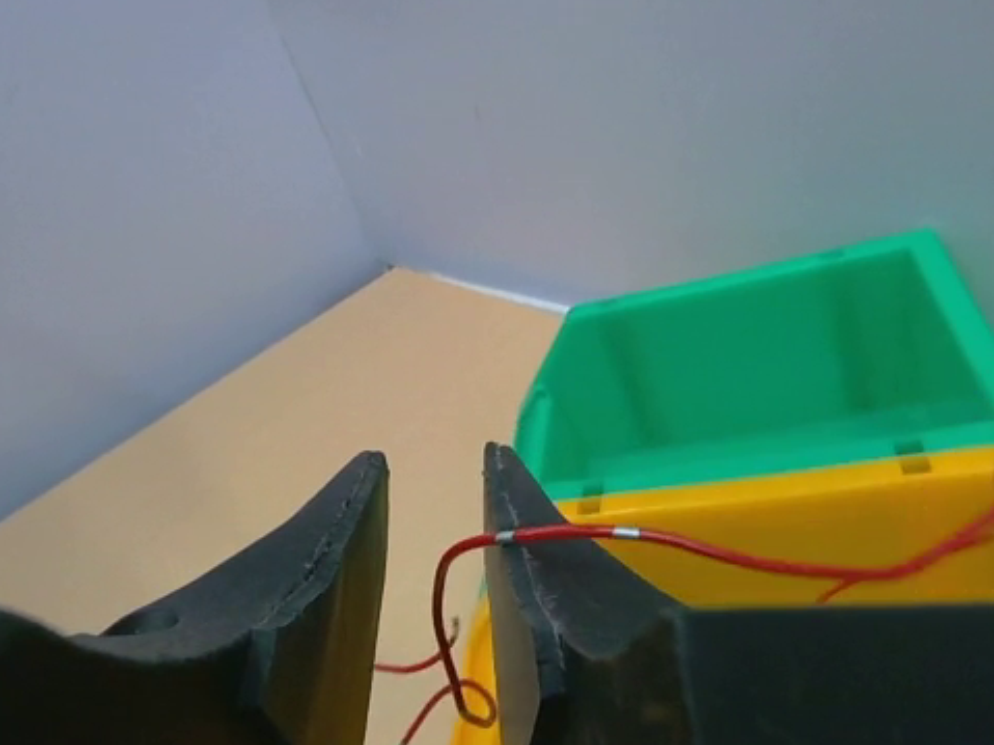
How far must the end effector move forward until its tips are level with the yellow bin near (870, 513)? 26 mm.
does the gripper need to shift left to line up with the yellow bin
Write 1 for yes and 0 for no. 0
